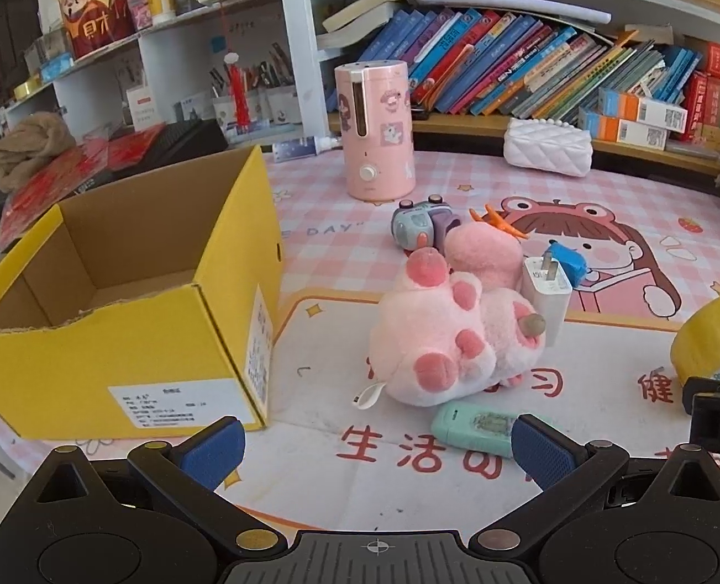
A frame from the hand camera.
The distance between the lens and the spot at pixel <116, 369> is 0.206 m.
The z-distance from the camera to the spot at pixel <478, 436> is 0.210 m.
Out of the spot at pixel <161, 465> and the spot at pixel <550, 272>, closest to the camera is the spot at pixel <161, 465>.
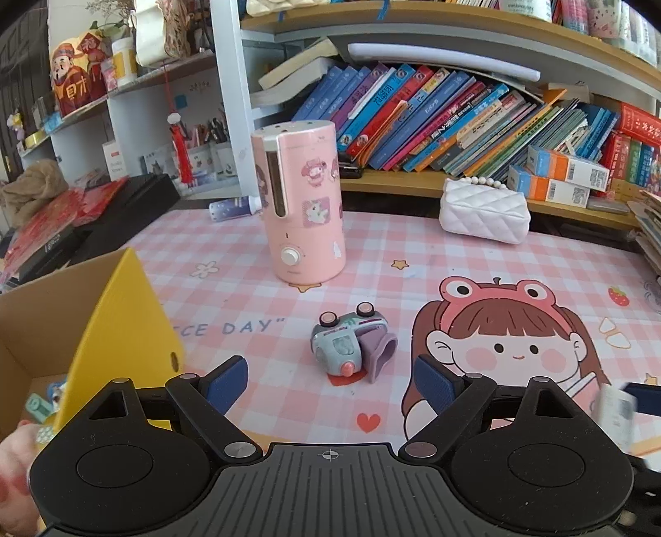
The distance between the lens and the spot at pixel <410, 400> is 0.214 m.
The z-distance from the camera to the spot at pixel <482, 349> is 0.243 m.
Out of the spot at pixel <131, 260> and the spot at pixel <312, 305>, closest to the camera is the spot at pixel <131, 260>.
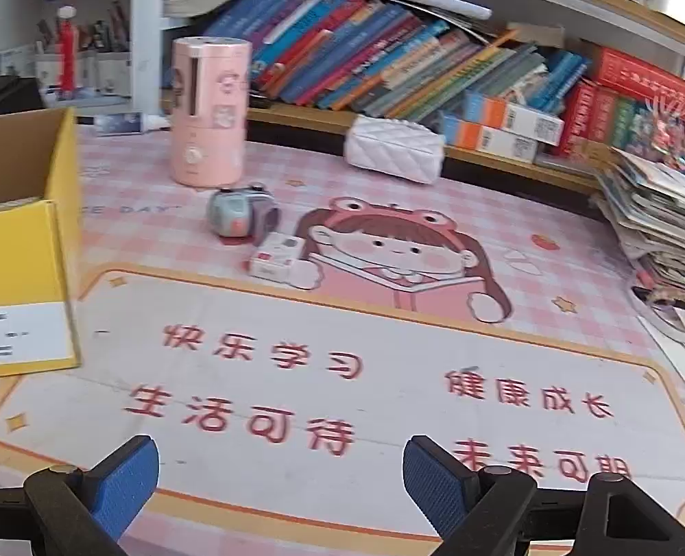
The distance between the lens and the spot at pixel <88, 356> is 0.302 m.
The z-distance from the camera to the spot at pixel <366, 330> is 0.378 m.
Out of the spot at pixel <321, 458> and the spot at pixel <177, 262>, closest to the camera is the spot at pixel <321, 458>.
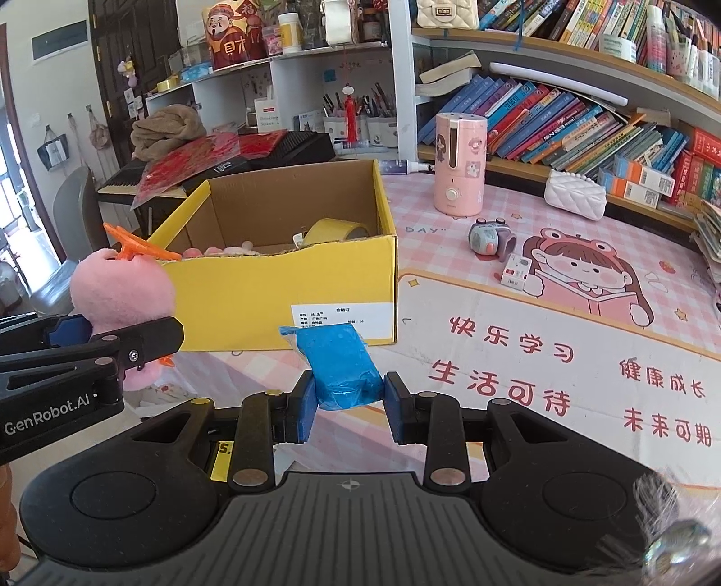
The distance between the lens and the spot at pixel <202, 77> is 0.901 m.
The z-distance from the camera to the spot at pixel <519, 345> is 0.301 m.
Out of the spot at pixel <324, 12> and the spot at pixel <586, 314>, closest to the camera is the spot at pixel <586, 314>.
